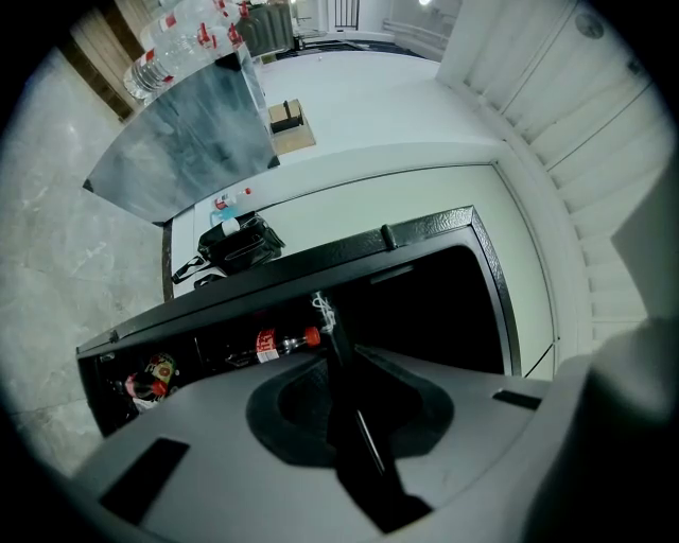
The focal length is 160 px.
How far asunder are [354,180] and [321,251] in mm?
962

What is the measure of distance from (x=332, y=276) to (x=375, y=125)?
1.070 metres

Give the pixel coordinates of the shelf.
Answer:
(435, 302)

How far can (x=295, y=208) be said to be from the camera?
879 mm

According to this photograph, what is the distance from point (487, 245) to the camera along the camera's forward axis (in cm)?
13.1

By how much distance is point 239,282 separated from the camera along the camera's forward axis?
0.118 metres

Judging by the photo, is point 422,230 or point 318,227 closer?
point 422,230

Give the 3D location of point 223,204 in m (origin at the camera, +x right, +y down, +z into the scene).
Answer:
(-0.604, -0.335, 0.671)

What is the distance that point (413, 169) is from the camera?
94.6 cm

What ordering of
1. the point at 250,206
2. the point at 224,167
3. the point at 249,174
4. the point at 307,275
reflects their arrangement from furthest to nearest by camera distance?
the point at 250,206, the point at 249,174, the point at 224,167, the point at 307,275

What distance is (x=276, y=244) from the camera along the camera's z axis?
673mm

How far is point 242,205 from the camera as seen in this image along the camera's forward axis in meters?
0.796

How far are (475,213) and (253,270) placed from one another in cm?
22.5

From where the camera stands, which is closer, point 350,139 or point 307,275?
point 307,275

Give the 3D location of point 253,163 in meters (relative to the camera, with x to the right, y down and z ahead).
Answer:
(-0.399, -0.476, 0.585)

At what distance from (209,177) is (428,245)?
0.883 meters

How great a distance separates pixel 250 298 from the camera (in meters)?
0.116

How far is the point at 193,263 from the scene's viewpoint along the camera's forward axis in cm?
54.7
